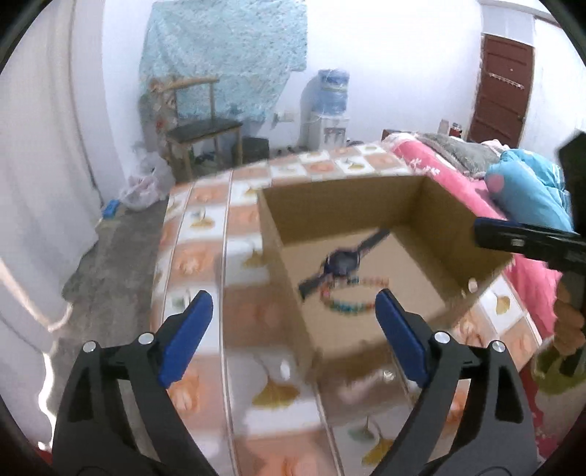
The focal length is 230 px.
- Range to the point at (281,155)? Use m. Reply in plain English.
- 1.78 metres or so.
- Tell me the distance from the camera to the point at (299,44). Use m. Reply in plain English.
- I'd estimate 1.29 metres.
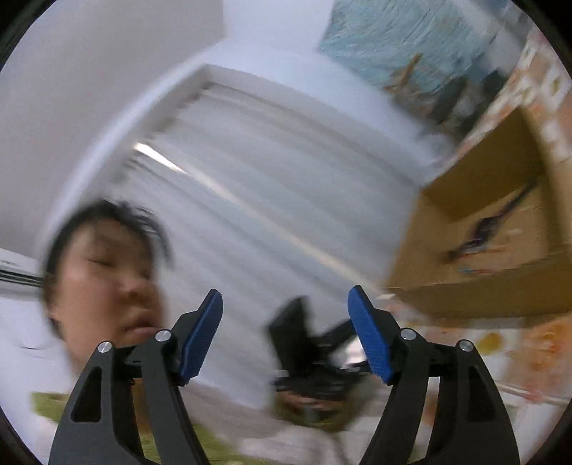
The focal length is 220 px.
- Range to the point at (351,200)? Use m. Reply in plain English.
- 1.52 metres or so.
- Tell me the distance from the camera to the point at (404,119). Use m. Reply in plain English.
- I'd estimate 1.49 metres.
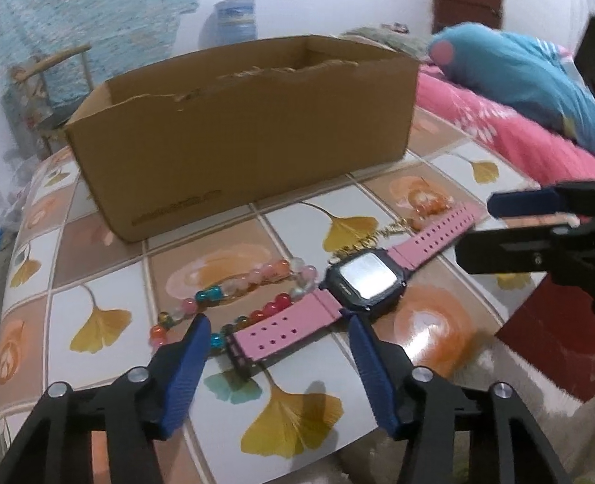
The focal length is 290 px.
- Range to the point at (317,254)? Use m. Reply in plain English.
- 0.20 metres or so.
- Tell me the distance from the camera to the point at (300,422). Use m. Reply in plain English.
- I'd estimate 0.12 metres.
